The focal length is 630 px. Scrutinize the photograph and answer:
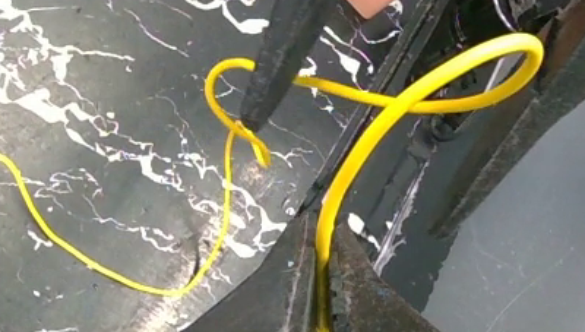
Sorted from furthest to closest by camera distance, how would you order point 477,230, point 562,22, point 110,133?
1. point 477,230
2. point 110,133
3. point 562,22

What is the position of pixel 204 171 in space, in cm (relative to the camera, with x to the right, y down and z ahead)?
(-6.0, 0.4, 44.5)

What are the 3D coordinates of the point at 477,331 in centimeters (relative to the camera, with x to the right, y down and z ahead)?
(15.3, 13.5, 51.4)

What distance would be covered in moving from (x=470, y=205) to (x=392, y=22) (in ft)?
1.363

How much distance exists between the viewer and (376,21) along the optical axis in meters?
0.537

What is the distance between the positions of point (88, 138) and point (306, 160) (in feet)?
0.516

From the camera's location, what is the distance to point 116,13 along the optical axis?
1.446 feet

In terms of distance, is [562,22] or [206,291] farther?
[206,291]

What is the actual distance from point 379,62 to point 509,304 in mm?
236

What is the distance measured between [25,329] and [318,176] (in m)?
0.220

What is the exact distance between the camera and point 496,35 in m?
0.528

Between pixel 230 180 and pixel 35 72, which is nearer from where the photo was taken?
pixel 35 72

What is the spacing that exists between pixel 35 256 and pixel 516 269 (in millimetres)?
387

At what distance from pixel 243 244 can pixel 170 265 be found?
0.053m

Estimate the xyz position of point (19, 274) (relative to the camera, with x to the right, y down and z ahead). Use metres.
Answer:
(-0.160, 0.063, 0.383)

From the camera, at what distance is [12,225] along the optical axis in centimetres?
38.7

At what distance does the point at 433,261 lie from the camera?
0.510 meters

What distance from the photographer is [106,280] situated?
403 millimetres

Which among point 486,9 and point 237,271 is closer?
point 237,271

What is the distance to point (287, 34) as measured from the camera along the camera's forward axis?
0.146 meters

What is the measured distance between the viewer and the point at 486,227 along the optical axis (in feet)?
1.778

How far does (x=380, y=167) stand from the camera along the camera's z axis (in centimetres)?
50.9

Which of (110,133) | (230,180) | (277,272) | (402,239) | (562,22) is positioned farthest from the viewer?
(402,239)
